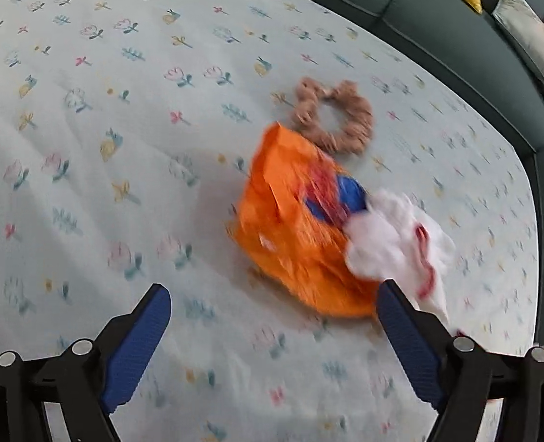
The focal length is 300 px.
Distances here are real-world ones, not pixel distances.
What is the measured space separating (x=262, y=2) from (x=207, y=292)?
282 mm

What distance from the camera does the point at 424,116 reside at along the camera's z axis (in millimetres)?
280

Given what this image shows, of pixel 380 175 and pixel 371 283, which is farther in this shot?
pixel 380 175

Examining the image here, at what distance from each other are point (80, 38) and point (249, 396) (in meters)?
0.30

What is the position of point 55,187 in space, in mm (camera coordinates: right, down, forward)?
(-136, -19, 152)

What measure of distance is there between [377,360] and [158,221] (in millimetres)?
178

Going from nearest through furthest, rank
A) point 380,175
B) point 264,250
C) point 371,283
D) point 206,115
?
point 264,250 → point 371,283 → point 206,115 → point 380,175

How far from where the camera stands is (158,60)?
0.646ft

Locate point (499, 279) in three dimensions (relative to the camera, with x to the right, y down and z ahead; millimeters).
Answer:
(255, 71, 261)

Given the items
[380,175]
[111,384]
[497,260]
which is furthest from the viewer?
[497,260]

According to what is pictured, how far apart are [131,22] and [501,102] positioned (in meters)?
0.90

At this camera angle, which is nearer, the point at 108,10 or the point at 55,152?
the point at 55,152

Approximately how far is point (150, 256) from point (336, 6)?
688mm

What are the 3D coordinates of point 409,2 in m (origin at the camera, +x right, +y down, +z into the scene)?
(0.333, -0.516, 0.518)

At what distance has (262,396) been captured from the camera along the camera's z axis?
162 millimetres

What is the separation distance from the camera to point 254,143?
0.20 m

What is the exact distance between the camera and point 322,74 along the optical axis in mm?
247

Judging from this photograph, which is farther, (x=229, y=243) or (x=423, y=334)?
(x=229, y=243)

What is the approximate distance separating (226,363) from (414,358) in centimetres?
11.7

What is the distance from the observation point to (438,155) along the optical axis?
0.27 meters

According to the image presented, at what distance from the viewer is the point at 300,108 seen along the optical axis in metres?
0.21

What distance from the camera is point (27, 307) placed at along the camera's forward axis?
0.13 meters

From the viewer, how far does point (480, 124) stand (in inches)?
12.86
